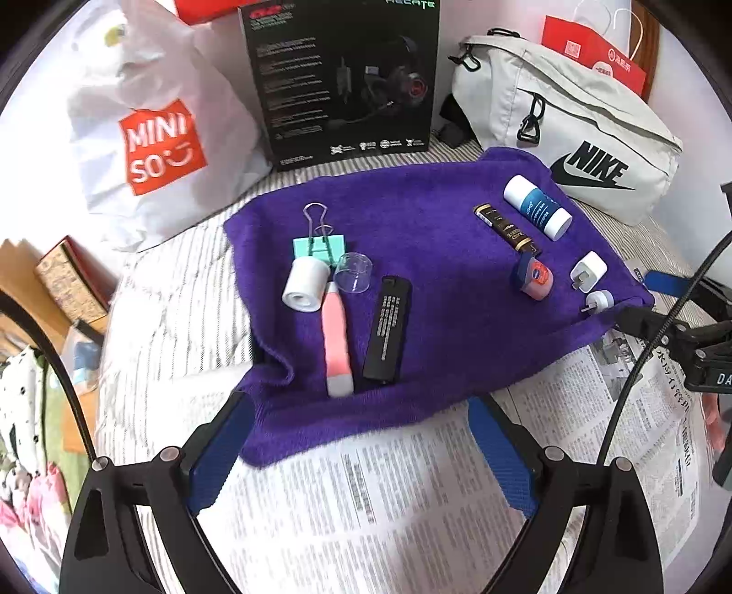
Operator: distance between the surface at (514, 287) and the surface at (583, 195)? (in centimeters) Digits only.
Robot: 22.7
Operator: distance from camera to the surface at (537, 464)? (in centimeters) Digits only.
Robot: 6.2
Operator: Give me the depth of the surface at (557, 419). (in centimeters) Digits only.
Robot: 16.0
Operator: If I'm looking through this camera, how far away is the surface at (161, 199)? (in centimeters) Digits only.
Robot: 21.6
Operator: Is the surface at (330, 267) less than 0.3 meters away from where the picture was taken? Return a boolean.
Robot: True
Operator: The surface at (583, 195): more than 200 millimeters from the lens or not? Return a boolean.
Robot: True
